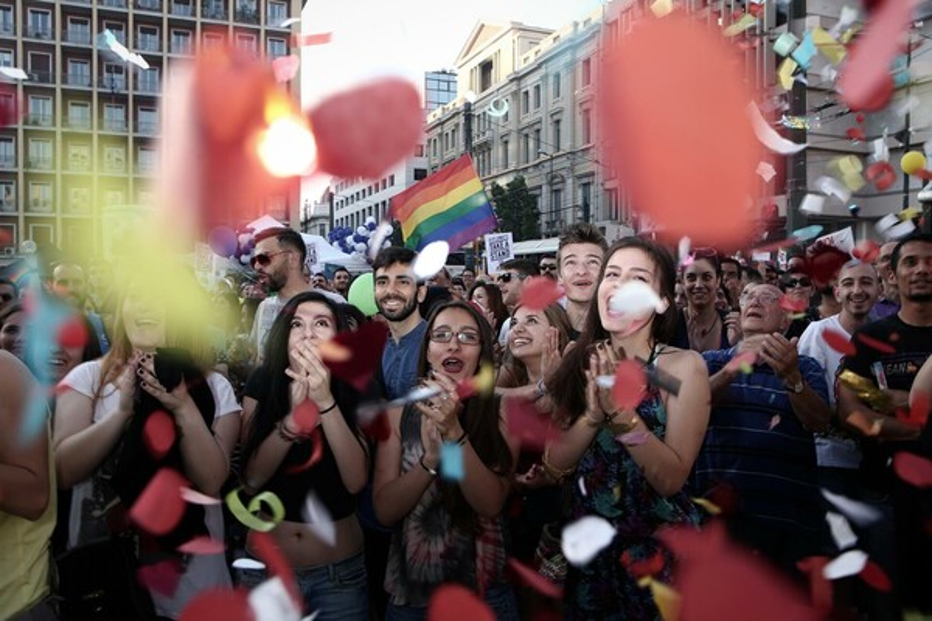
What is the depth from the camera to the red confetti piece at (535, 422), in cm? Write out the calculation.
Edges: (504, 400), (555, 440)
Real size across the line of sight ~ 21.0 cm
Size in the image = sqrt((555 - 504)**2 + (440 - 400)**2) = 65 px
Focal length ~ 750 px
Depth = focal length * real size / size in the image = 750 * 21.0 / 65 = 242.3 cm
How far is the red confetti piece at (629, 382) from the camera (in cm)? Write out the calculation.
Edges: (633, 359), (625, 410)
Real size across the line of sight ~ 13.2 cm
Size in the image = sqrt((633 - 625)**2 + (410 - 359)**2) = 52 px
Depth = focal length * real size / size in the image = 750 * 13.2 / 52 = 190.4 cm
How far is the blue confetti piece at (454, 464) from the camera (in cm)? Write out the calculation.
Edges: (452, 441), (453, 481)
Real size across the line of sight ~ 10.9 cm
Size in the image = sqrt((453 - 452)**2 + (481 - 441)**2) = 40 px
Depth = focal length * real size / size in the image = 750 * 10.9 / 40 = 204.4 cm
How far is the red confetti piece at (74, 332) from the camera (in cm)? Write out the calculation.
Edges: (75, 316), (75, 348)
Real size across the line of sight ~ 12.8 cm
Size in the image = 348 - 316 = 32 px
Depth = focal length * real size / size in the image = 750 * 12.8 / 32 = 300.0 cm
